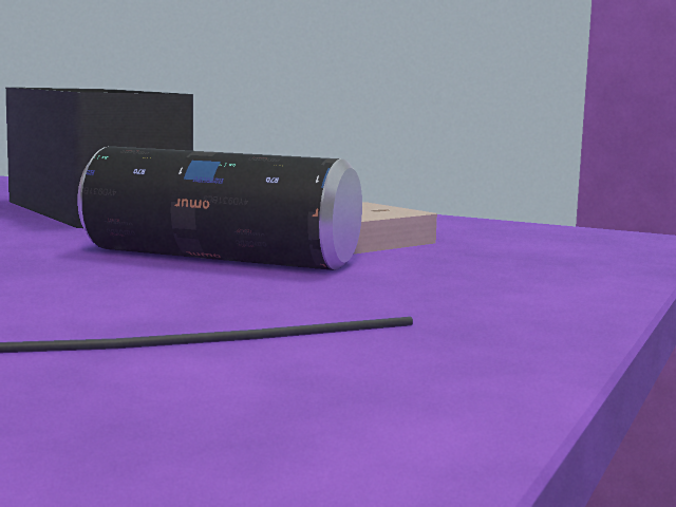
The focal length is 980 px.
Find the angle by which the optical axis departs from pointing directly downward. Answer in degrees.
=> 80°
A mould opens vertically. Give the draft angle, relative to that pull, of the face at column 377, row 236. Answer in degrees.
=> 0°
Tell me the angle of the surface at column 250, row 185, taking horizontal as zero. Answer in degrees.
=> 58°
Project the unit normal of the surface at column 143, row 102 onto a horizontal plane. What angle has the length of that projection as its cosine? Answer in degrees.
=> 0°
